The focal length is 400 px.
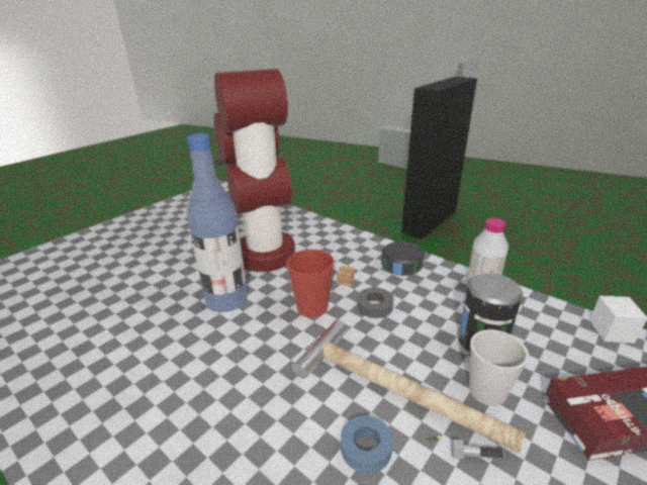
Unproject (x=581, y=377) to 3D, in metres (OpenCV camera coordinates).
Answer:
(0.335, 0.175, 0.520)

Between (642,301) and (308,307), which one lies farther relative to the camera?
(642,301)

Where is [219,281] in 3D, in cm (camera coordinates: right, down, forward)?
(-17.4, 6.5, 67.4)

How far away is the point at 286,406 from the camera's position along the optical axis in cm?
53.7

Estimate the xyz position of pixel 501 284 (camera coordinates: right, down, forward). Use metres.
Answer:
(0.258, 0.061, 0.580)

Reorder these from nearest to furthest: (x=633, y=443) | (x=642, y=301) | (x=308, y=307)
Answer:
(x=633, y=443) < (x=308, y=307) < (x=642, y=301)

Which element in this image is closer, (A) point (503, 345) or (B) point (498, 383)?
(B) point (498, 383)

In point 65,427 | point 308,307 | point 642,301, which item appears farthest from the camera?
point 642,301

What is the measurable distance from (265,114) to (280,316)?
34.5 cm

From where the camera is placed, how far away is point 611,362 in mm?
593

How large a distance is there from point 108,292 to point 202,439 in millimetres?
401

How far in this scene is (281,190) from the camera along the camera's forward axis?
29.69 inches

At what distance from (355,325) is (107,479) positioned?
0.390m

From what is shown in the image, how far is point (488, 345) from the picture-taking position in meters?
0.548

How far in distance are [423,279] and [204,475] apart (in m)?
0.502

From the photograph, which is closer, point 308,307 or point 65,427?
point 65,427

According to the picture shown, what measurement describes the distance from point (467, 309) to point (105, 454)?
511 mm

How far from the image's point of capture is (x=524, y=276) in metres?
2.105

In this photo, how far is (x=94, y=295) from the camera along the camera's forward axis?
75.8cm

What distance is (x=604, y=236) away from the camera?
2.446 m

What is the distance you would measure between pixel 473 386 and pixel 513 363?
2.38 inches

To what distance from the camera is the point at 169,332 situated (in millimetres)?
665

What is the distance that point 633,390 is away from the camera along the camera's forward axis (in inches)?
19.71
